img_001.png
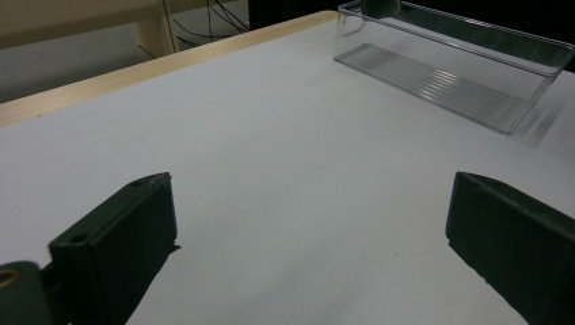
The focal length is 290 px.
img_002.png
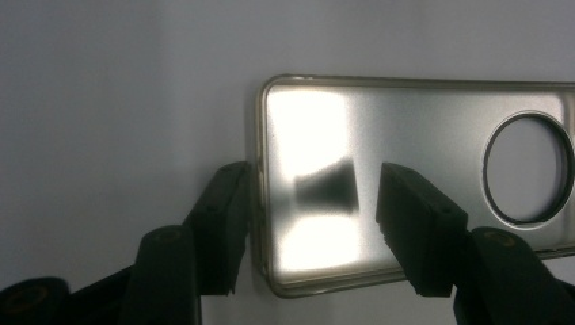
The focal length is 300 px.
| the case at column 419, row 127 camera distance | 12.6 cm |
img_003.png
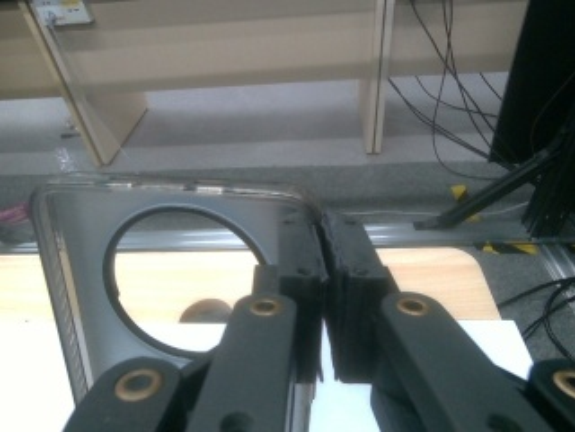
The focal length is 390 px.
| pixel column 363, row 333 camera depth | 7.9 cm |
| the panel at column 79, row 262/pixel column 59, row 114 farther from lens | pixel column 59, row 114 |
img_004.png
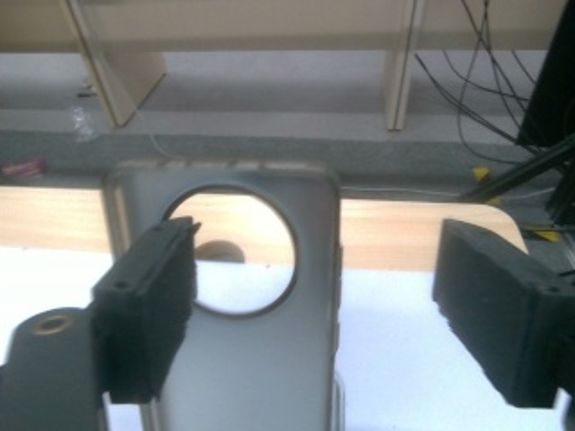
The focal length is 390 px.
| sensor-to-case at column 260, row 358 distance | 15.0 cm |
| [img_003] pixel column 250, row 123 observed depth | 193.2 cm |
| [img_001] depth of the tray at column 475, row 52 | 30.8 cm |
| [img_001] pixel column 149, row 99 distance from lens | 35.0 cm |
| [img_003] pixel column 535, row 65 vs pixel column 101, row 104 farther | pixel column 101, row 104 |
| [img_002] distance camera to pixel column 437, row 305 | 12.9 cm |
